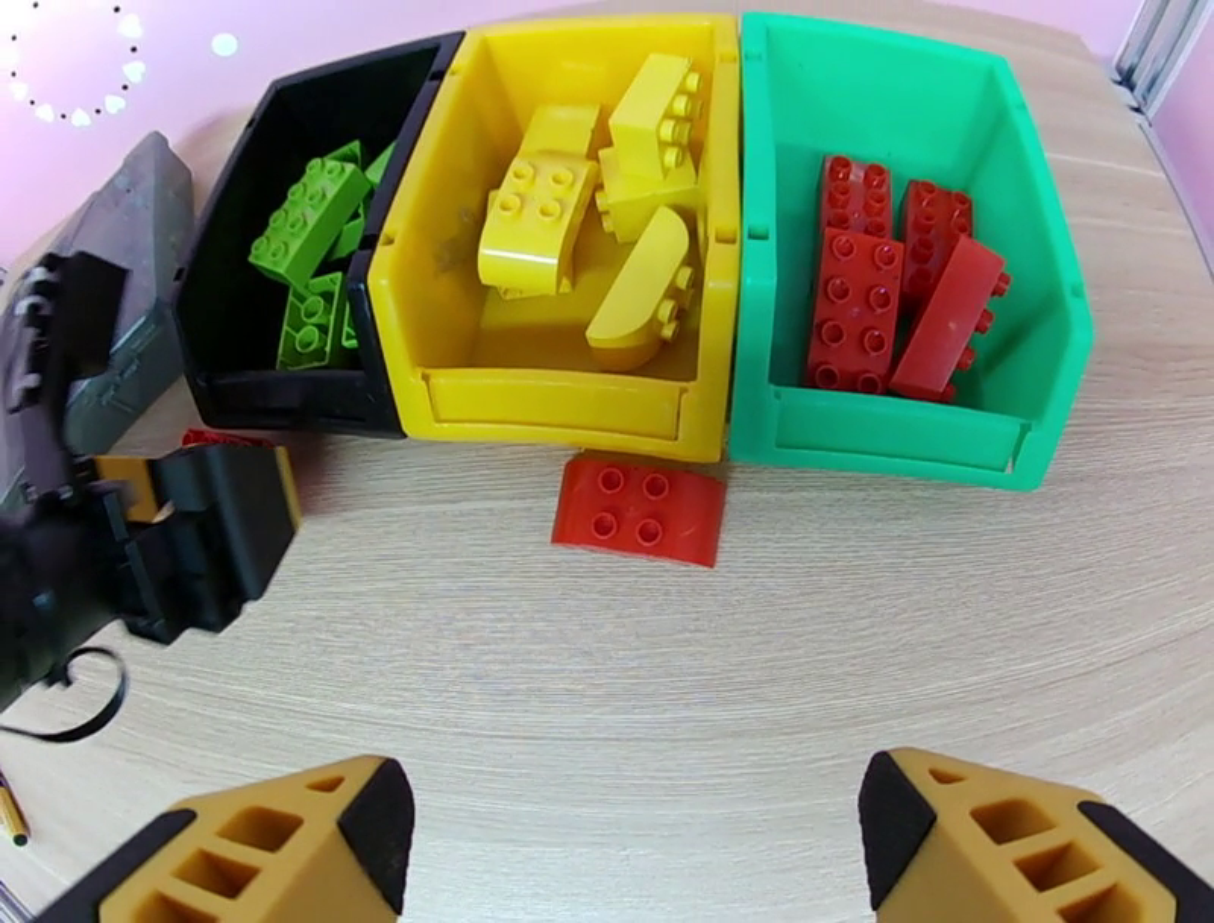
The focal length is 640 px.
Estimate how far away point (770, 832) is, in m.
0.210
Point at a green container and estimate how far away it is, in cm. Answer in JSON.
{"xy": [934, 110], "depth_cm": 22.4}
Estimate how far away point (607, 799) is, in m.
0.222
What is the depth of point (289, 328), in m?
0.265
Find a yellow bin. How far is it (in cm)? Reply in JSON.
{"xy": [465, 386], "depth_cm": 21.9}
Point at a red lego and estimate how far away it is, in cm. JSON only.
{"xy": [621, 507], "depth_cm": 22.9}
